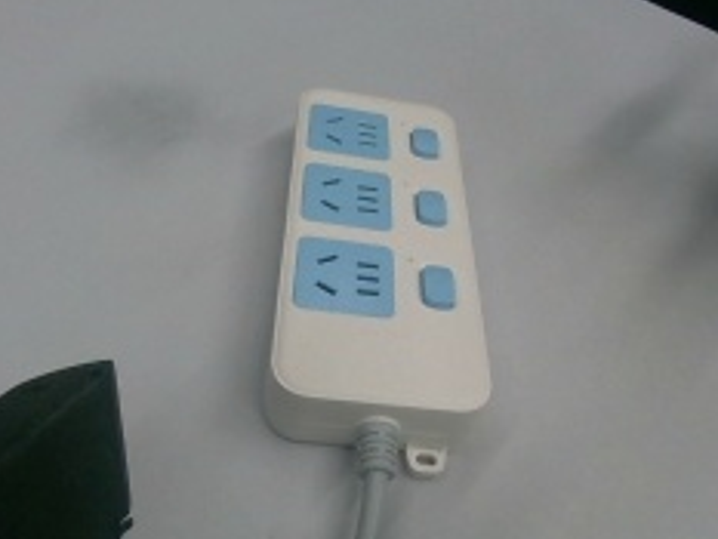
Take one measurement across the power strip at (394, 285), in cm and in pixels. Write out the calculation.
Physical size ≈ 6.9 cm
Edge pixels: (282, 272), (478, 295)
Apparent size = √((478 - 282)² + (295 - 272)²) = 197 px
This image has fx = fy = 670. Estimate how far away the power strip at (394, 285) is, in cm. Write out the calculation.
Distance = focal length · physical size / apparent size = 670 · 6.9 / 197 = 23.5 cm
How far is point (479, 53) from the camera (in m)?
0.41
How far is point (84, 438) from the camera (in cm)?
7.8
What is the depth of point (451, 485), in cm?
22.2
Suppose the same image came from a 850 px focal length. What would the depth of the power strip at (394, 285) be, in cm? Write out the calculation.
Distance = focal length · physical size / apparent size = 850 · 6.9 / 197 = 29.8 cm
